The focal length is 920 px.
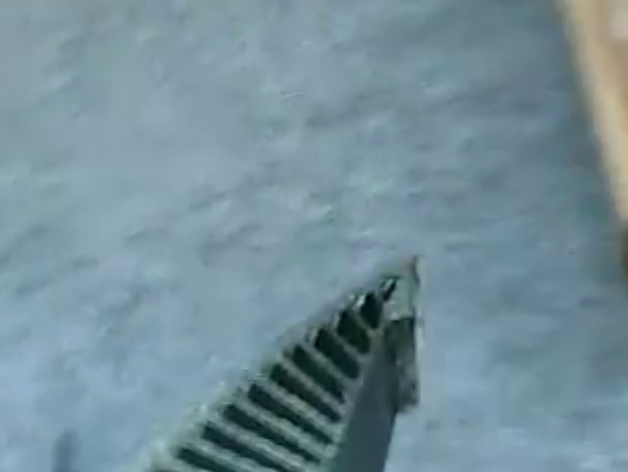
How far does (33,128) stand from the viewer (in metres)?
0.282

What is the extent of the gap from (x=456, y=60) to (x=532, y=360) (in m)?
0.086

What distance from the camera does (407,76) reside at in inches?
10.03

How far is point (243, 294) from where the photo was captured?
0.804 feet

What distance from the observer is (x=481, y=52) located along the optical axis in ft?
0.823

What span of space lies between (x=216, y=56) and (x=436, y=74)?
0.217 ft

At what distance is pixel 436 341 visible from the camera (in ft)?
0.743

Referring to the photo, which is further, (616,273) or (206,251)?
(206,251)

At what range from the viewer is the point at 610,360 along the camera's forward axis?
21.3cm

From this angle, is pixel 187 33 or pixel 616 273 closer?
pixel 616 273

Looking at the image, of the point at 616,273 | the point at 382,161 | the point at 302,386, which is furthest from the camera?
the point at 382,161

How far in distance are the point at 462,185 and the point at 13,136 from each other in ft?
0.438

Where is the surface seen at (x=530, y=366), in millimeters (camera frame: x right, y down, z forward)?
(51, 31, 218)

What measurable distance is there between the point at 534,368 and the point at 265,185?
0.087 metres

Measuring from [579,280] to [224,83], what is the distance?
11.6cm

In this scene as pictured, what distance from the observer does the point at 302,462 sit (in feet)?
0.322

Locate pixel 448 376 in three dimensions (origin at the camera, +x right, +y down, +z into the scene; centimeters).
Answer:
(3.2, 3.4, 22.3)

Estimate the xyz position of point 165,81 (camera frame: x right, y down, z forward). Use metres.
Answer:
(-0.043, -0.045, 0.276)

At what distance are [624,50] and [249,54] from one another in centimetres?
10.7

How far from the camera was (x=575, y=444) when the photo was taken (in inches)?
8.24

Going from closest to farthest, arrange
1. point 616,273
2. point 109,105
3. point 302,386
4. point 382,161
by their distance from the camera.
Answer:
point 302,386, point 616,273, point 382,161, point 109,105

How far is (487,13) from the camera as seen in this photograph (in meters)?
0.255

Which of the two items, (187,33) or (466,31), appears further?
(187,33)
